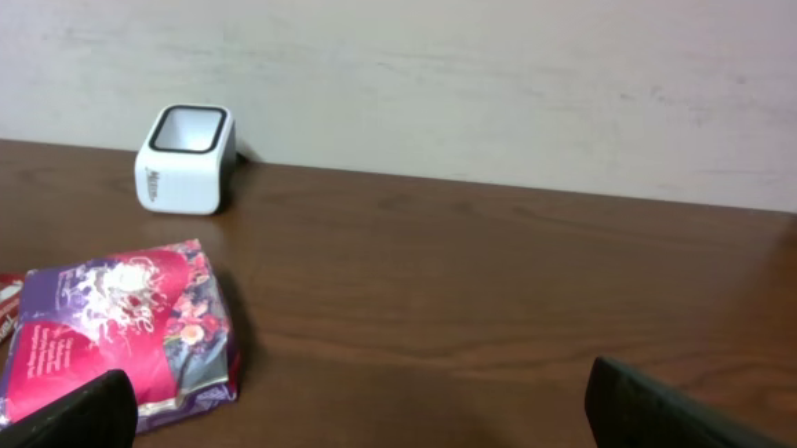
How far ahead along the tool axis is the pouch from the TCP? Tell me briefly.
It's 13.1 centimeters.
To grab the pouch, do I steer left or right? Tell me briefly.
I'm going with left.
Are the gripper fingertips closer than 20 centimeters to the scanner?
no
